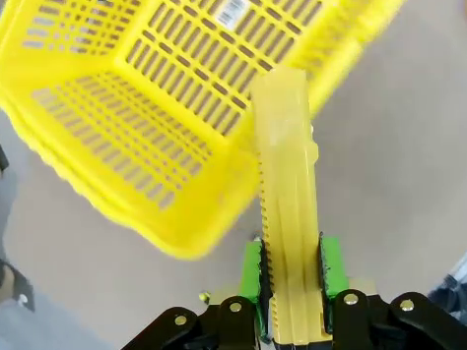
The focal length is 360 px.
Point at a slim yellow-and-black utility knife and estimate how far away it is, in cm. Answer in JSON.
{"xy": [285, 162], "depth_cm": 13.0}
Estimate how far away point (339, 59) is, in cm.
22.1
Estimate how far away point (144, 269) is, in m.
0.49
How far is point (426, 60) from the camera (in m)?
0.39
